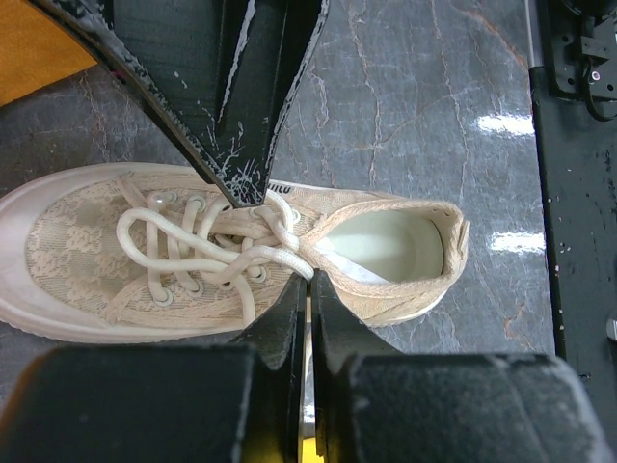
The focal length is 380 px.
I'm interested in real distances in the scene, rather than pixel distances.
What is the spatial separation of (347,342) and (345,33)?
270 millimetres

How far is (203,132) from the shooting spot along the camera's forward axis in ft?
0.395

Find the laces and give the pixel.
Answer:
(193, 242)

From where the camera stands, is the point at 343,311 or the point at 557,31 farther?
the point at 557,31

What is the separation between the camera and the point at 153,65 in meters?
0.102

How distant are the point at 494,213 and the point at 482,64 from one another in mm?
126

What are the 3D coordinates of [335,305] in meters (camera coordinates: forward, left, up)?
(0.109, -0.006, -0.021)

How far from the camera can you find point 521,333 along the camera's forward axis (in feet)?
0.889

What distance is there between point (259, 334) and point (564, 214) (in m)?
0.300

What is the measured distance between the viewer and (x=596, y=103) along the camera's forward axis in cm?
31.2

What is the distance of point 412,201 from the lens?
185mm

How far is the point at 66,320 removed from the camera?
17.0 cm

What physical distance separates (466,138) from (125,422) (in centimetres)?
30.6

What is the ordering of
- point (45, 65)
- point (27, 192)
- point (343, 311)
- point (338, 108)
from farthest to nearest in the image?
point (338, 108), point (45, 65), point (27, 192), point (343, 311)

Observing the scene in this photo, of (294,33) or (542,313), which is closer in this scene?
(294,33)

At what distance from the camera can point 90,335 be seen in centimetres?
17.7

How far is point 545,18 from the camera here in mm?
322

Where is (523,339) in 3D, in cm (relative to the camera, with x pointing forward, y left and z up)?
(27.1, -15.1, -7.7)
